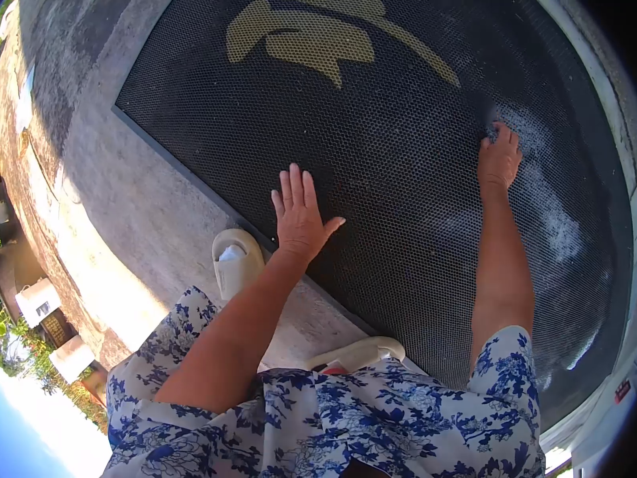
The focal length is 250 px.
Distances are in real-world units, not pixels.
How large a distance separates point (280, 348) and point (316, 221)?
0.445m

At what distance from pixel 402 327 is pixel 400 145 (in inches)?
16.42

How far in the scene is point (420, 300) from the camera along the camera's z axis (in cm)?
52.1

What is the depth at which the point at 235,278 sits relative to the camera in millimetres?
519

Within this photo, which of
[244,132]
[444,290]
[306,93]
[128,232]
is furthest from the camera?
[128,232]

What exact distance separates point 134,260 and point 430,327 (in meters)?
0.911

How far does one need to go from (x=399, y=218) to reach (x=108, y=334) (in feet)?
5.424

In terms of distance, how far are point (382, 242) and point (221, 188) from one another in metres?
0.364

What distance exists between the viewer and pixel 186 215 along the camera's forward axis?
0.555m

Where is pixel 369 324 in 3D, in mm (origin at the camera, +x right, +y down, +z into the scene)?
(129, 209, 575)

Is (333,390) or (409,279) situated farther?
(409,279)

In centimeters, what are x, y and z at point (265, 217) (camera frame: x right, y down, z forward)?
(-11.3, -4.7, 51.8)

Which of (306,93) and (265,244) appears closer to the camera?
(306,93)

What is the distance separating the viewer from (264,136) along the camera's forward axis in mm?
447

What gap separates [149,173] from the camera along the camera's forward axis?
0.525 m

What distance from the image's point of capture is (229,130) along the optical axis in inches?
17.77

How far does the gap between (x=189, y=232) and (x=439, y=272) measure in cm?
60.9

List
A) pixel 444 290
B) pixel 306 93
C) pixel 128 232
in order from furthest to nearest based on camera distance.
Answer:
pixel 128 232 > pixel 444 290 > pixel 306 93

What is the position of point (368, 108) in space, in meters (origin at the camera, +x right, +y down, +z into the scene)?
(0.097, -0.237, 0.400)

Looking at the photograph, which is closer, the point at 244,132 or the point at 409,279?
the point at 244,132

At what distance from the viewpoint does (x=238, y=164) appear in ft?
1.573

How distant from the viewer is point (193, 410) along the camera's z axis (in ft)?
0.525

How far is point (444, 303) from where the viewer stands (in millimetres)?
512
